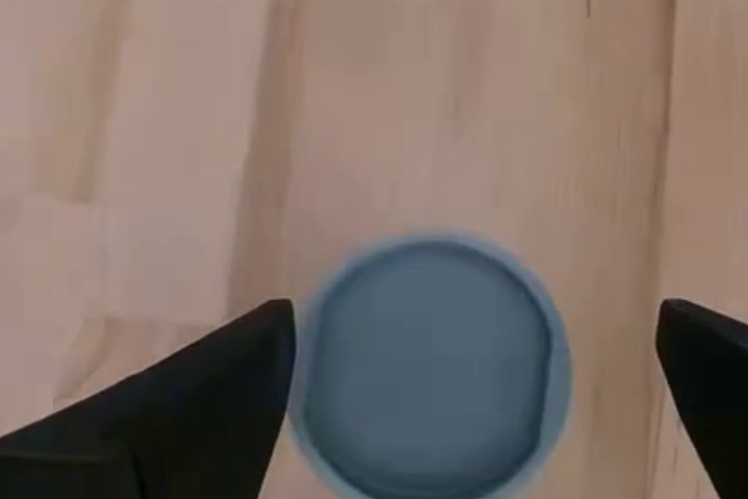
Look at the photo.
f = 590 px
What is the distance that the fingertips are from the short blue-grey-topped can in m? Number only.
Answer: 0.036
